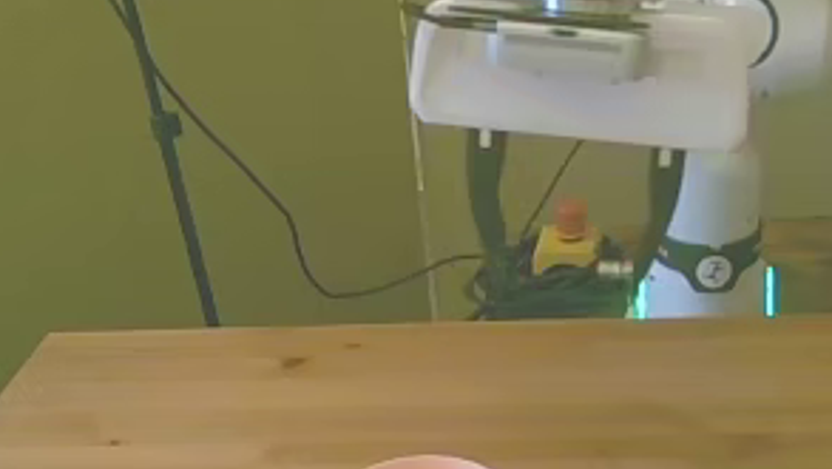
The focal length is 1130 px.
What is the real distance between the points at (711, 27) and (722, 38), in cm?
0.9
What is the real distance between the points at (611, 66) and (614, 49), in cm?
0.9
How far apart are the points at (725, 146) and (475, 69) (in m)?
0.15
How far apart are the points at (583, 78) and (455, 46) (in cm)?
7.7
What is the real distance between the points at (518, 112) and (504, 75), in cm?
2.2
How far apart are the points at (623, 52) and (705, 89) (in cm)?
5.1
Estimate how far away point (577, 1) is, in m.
0.62
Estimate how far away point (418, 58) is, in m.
0.65
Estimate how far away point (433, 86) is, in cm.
66.1
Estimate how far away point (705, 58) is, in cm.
62.5
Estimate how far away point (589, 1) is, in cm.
61.3
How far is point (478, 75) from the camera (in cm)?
65.3
